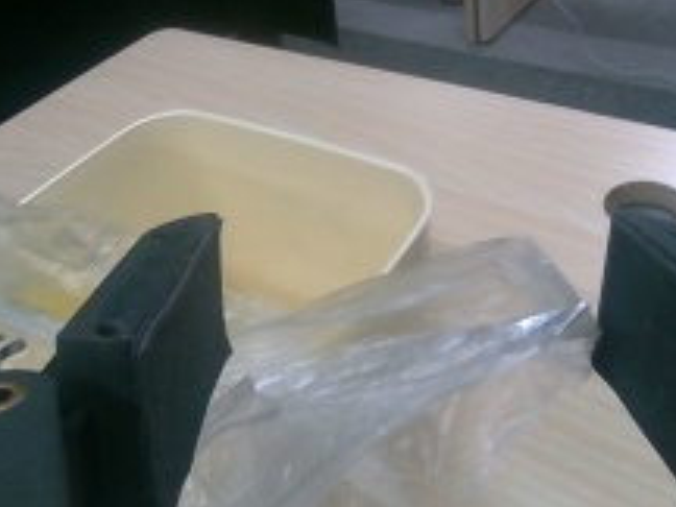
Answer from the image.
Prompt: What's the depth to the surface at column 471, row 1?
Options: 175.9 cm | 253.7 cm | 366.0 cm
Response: 175.9 cm

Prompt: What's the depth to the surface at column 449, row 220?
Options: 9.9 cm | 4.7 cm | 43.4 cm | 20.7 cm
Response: 43.4 cm

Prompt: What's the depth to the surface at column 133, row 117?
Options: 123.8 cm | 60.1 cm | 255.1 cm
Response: 60.1 cm

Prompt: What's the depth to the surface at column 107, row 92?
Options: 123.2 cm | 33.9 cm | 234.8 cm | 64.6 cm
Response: 64.6 cm

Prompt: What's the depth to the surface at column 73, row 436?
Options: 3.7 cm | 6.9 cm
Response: 6.9 cm

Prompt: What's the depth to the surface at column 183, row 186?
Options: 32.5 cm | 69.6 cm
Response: 32.5 cm

